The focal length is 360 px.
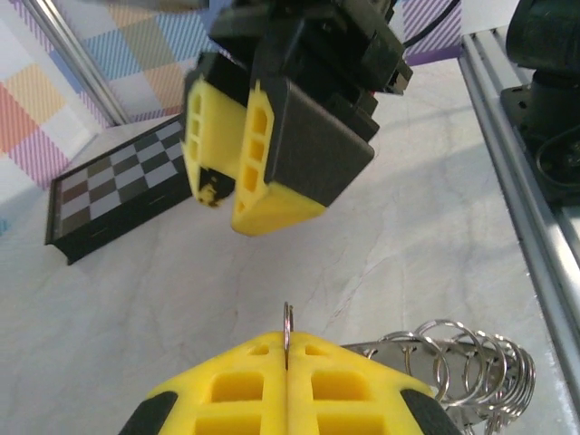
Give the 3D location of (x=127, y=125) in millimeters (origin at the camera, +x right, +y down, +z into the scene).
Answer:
(-337, -200, 758)

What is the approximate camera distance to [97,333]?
1.155 ft

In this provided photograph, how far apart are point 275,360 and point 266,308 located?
0.244 metres

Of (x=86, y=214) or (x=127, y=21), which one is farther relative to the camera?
(x=127, y=21)

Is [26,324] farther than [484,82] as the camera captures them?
No

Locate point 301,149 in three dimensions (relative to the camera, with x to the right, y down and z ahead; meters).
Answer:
(0.006, -0.026, 0.134)

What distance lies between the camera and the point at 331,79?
0.471 ft

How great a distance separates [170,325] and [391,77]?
0.289 metres

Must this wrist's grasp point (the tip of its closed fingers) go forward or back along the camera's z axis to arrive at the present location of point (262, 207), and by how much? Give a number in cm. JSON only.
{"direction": "forward", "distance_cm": 5.2}

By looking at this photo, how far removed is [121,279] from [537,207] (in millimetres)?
422

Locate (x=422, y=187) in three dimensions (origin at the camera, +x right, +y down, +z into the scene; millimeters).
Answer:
(141, -32, 364)

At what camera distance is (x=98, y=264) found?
1.428 feet

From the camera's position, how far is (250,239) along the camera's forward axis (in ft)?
1.264

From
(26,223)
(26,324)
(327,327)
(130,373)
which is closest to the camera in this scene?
(327,327)

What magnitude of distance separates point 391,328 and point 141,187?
1.136 ft

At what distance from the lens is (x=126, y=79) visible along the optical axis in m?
0.772

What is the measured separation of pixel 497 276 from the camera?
271mm

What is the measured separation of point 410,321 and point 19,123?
0.721 m

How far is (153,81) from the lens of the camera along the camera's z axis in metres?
0.763

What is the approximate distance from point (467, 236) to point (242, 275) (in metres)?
0.208

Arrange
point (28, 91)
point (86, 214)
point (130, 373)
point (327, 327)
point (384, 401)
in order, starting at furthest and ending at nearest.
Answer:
point (28, 91), point (86, 214), point (130, 373), point (327, 327), point (384, 401)

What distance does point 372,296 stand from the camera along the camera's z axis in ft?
0.957

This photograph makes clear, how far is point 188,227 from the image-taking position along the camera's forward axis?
0.435m

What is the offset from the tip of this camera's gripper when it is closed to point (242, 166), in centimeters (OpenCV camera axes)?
(-1.9, -5.7, 5.6)

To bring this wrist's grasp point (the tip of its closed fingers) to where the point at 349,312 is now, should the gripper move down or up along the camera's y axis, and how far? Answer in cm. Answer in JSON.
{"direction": "down", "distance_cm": 4.1}

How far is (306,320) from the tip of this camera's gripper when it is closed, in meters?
0.208
